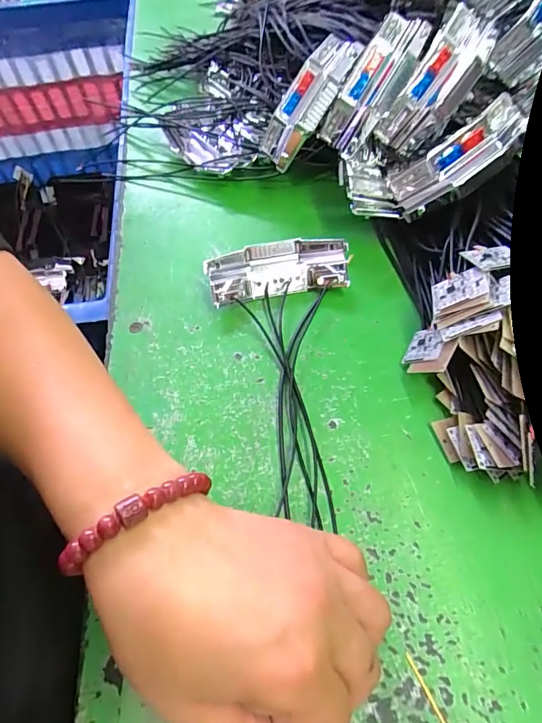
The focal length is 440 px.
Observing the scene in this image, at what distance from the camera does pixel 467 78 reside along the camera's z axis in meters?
0.29

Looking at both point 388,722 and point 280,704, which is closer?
point 280,704

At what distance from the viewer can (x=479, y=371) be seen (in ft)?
0.82

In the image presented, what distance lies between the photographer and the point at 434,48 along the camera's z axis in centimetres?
29.7

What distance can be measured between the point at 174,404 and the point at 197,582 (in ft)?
0.46

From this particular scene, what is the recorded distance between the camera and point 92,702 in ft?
0.67

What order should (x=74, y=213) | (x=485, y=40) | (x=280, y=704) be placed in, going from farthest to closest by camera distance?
(x=74, y=213) → (x=485, y=40) → (x=280, y=704)

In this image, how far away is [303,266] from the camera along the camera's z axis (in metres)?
0.32

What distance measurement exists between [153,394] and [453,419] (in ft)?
0.60

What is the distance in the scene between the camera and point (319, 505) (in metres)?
0.24

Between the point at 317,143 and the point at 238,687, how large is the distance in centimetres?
33.1

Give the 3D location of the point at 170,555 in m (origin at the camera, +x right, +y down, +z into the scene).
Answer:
(-0.036, 0.070, 0.161)

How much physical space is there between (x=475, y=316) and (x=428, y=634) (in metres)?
0.16

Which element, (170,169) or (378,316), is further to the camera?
(170,169)

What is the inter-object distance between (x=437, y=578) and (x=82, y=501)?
17.3 cm

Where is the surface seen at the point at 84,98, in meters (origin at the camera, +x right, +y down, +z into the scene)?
(-0.334, -0.469, 0.794)

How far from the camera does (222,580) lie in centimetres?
16.0

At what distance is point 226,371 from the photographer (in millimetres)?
292

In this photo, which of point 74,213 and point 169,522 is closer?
point 169,522

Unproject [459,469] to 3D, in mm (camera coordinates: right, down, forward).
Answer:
(105, 60, 248)

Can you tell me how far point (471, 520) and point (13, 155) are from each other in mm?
998

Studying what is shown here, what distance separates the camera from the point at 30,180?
0.89m

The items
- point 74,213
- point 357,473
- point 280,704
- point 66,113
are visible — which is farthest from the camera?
point 74,213
